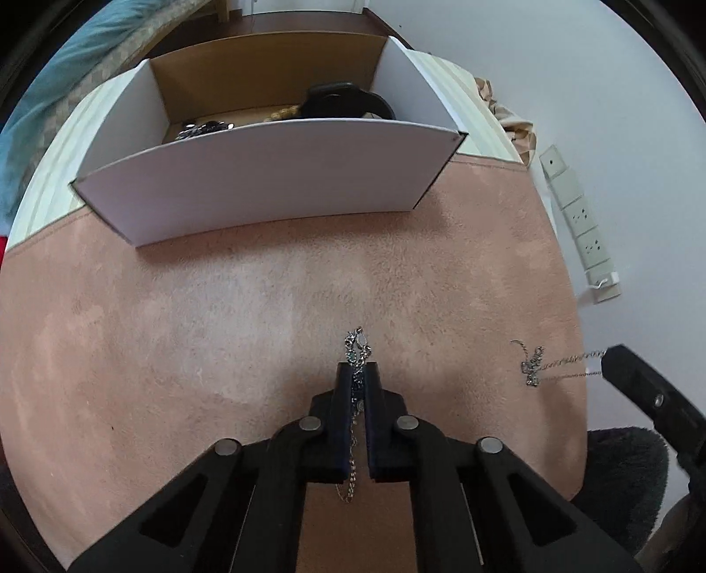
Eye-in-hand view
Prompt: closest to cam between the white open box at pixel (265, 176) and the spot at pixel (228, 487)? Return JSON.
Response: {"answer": "spot at pixel (228, 487)"}

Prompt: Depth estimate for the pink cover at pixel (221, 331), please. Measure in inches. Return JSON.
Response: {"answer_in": 4.7}

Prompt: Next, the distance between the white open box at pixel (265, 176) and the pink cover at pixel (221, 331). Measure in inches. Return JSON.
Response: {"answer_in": 3.0}

